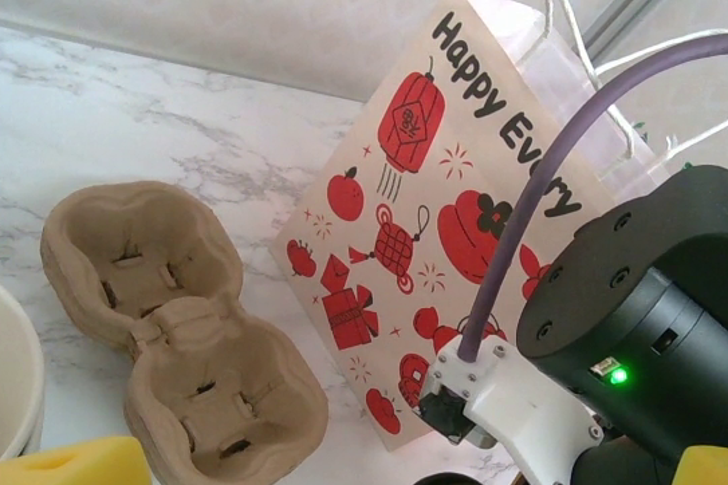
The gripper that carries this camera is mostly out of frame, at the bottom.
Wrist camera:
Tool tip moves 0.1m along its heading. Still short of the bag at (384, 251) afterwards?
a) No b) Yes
b
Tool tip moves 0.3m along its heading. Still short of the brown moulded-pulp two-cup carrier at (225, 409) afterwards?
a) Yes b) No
b
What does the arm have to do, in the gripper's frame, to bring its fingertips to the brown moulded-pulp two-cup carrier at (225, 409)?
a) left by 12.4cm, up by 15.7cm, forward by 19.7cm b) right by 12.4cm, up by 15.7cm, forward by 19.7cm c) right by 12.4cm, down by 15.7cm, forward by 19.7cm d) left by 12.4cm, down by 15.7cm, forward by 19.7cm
d
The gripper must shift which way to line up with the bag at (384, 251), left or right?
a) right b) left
b
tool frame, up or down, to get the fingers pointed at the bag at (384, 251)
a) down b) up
a
